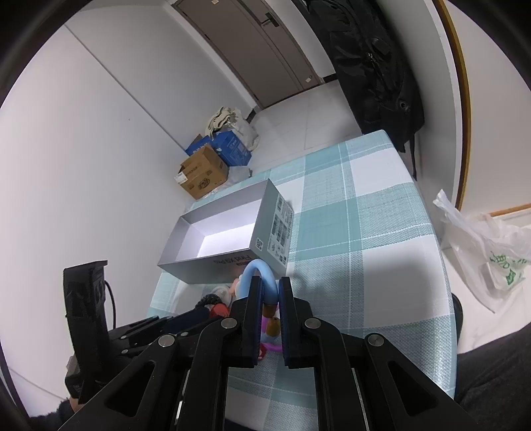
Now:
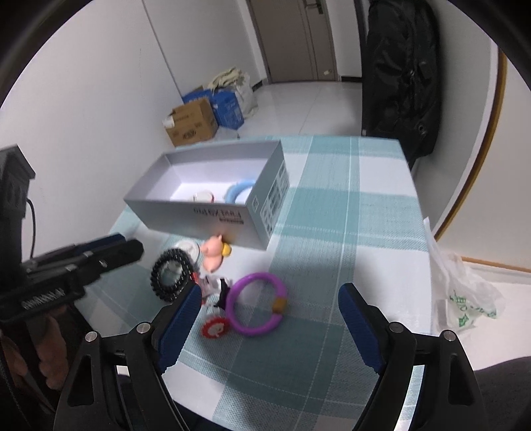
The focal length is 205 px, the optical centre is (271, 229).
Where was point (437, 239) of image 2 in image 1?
[459, 207]
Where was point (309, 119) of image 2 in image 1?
[309, 131]
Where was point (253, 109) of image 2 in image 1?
[255, 139]
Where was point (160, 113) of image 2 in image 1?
[170, 170]
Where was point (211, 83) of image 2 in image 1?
[207, 129]
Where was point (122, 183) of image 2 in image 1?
[156, 245]
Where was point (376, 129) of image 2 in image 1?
[365, 122]
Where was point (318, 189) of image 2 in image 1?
[319, 208]
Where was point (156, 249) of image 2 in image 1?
[197, 299]
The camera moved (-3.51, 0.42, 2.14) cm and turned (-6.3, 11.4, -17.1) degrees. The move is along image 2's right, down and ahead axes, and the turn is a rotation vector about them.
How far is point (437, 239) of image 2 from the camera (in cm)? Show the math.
In image 1: (459, 207)
Lens distortion: too large to triangulate
Depth by eye: about 37.2 cm
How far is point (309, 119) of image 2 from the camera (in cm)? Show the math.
In image 1: (309, 131)
Lens distortion: too large to triangulate
Depth by eye: about 125.5 cm
